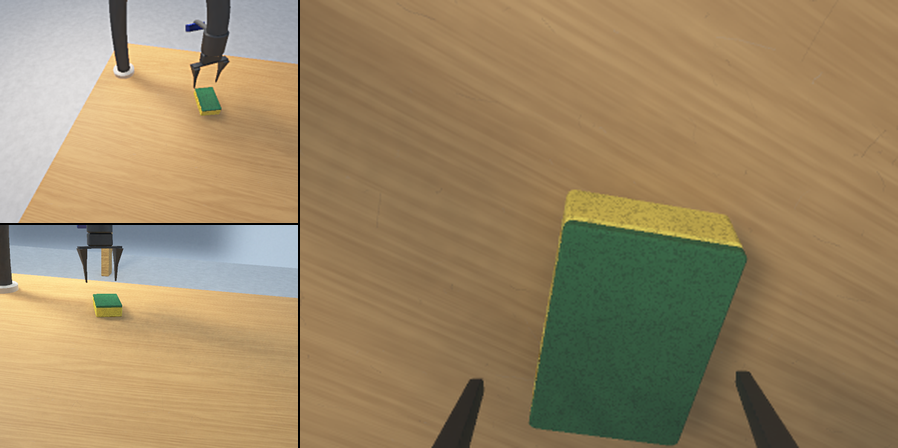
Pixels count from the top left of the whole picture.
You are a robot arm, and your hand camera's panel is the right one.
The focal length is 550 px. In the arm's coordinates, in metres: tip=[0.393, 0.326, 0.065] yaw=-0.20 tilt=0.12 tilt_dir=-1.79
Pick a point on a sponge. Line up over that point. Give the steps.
Sponge: at (632, 317)
Where the gripper would land: (606, 299)
Gap right in the picture ≈ 0.010 m
Gap up in the picture ≈ -0.009 m
Picture right, in the arm's axes = (cos(yaw), sin(yaw)) = (cos(-0.20), sin(-0.20)) = (0.980, -0.199)
Picture up, in the arm's axes = (-sin(yaw), cos(yaw)) = (0.199, 0.980)
Move = gap right × picture right + gap up × picture up = 0.010 × (0.980, -0.199) + (-0.009) × (0.199, 0.980) = (0.008, -0.011) m
New position = tip + move = (0.393, 0.326) + (0.008, -0.011) = (0.401, 0.315) m
Length of the move = √(0.008² + (-0.011)²) = 0.014 m
Lined up before the move (within 0.02 m)? 0.014 < 0.02, so yes
